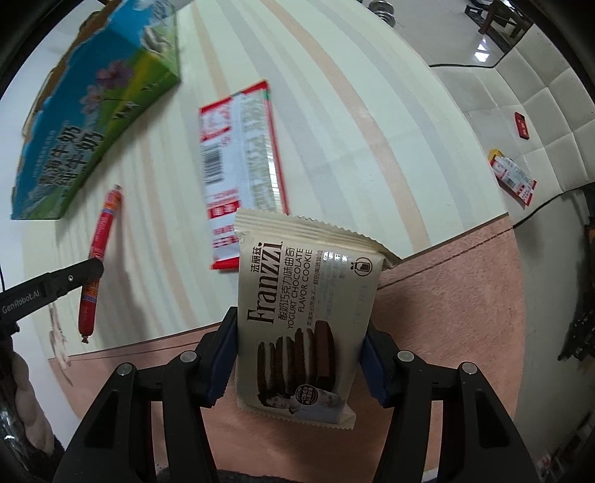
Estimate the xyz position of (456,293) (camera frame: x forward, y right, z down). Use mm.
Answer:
(138, 119, 32)

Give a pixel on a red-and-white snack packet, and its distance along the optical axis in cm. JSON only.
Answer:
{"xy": [242, 167], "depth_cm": 15.9}

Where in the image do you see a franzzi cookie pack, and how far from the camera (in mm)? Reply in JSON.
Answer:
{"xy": [305, 316], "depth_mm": 99}

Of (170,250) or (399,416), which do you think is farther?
(170,250)

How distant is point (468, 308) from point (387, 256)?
103 millimetres

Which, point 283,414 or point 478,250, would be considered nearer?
point 283,414

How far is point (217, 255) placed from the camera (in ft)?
0.557

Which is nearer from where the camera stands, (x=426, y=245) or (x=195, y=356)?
(x=195, y=356)

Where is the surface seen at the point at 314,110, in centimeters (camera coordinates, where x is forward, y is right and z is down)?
(15.0, 1.4, -10.6)

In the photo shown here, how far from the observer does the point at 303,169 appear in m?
0.154

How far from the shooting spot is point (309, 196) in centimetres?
15.4

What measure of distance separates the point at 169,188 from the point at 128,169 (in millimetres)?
78

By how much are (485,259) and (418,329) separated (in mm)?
77

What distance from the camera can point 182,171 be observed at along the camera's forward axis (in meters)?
0.173

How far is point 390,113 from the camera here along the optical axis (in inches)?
5.48

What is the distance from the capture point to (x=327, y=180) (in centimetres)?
15.2

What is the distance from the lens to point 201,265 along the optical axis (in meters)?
0.174

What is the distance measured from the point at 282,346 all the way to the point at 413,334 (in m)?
0.105

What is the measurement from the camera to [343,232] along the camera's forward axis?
10.1 centimetres
